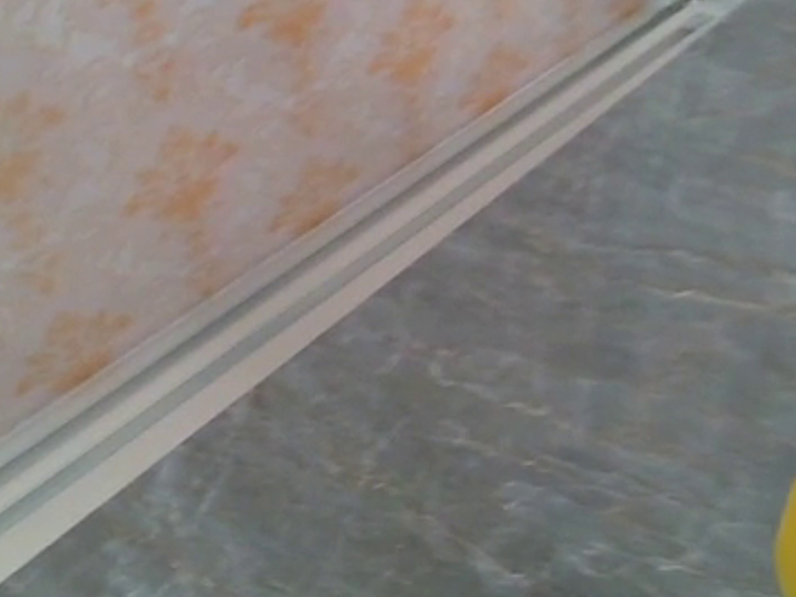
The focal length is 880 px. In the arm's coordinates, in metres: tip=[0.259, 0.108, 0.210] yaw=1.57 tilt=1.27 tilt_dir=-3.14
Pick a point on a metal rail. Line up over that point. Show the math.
Metal rail: at (298, 298)
Spot straight below the gripper: below the image
Offset right in the image ≈ -0.026 m
Offset up in the image ≈ 0.212 m
Image right, in the arm's axes = (cos(yaw), sin(yaw)) = (cos(1.57), sin(1.57)) = (0.001, 1.000)
Image up, in the arm's axes = (-sin(yaw), cos(yaw)) = (-1.000, 0.001)
Move = offset right * image right + offset up * image up = -0.026 * (0.001, 1.000) + 0.212 * (-1.000, 0.001) = (-0.212, -0.026) m
Target = tip + move = (0.259, 0.108) + (-0.212, -0.026) = (0.047, 0.082) m
Length of the move = sqrt((-0.212)^2 + (-0.026)^2) = 0.214 m
Lined up already (within 0.02 m)? 0.214 >= 0.02, so no
